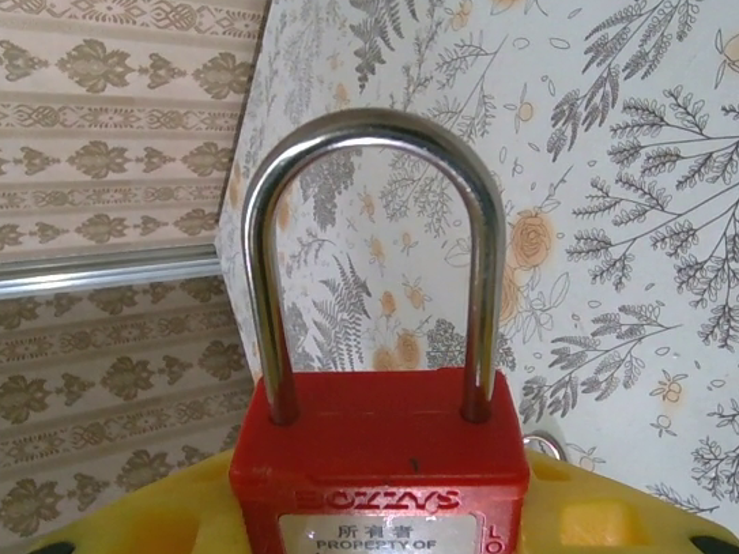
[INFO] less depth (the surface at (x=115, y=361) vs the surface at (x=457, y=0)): The surface at (x=457, y=0)
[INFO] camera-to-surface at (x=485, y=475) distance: 70 millimeters
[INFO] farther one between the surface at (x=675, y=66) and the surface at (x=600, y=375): The surface at (x=600, y=375)
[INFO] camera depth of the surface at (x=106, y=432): 725 millimeters
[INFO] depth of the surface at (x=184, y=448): 750 millimeters
